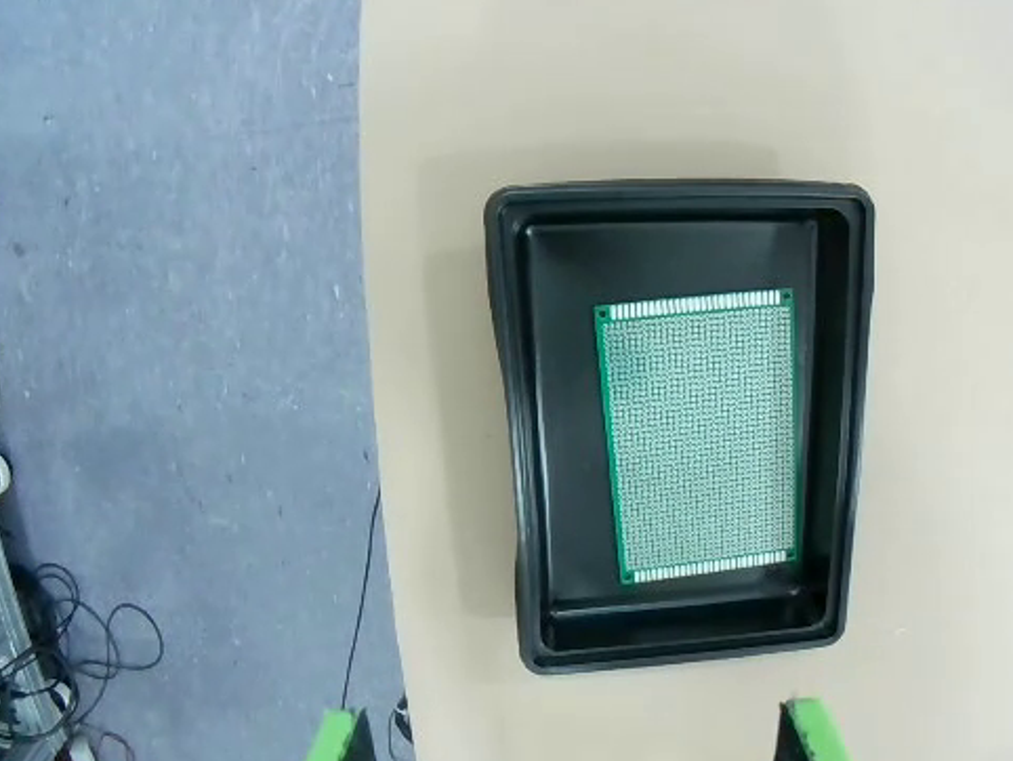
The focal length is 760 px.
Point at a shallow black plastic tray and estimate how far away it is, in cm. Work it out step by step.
Pixel: (572, 247)
Edges: (510, 430), (861, 412)
Span in the image = sqrt((861 - 510)^2 + (430 - 412)^2) = 351 px
Real span ≈ 13.2 cm
Distance = focal length * real span / span in the image = 760 * 13.2 / 351 = 28.6 cm
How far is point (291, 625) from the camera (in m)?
1.292
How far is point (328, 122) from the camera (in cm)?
100.3
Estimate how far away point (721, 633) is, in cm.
31.2
